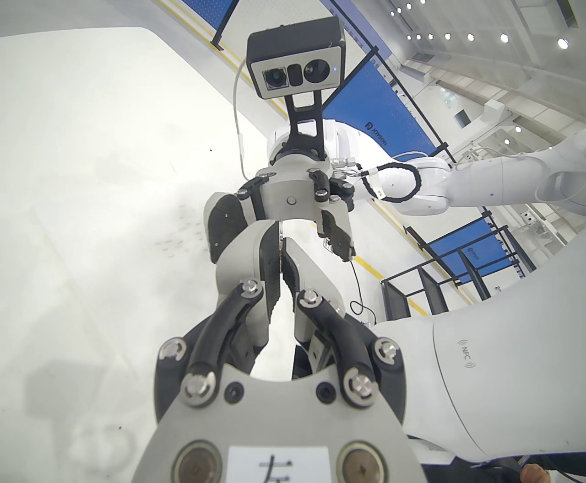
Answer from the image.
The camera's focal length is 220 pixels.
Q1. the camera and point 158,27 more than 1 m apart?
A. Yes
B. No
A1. A

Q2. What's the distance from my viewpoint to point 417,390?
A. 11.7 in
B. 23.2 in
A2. A

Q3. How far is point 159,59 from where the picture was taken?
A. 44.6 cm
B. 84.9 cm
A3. A

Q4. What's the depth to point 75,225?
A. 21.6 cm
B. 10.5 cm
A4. A

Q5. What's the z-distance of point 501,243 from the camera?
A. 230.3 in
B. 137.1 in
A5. B

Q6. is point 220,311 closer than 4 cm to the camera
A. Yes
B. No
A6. B

